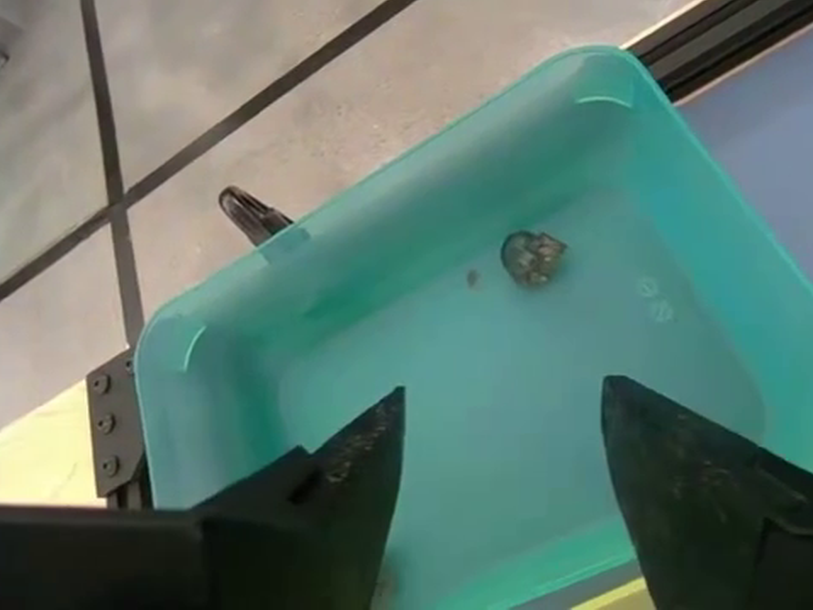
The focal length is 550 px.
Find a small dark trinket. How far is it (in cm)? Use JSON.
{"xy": [533, 255], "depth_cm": 20.0}
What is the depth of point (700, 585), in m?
0.072
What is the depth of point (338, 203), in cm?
16.7
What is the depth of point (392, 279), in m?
0.212
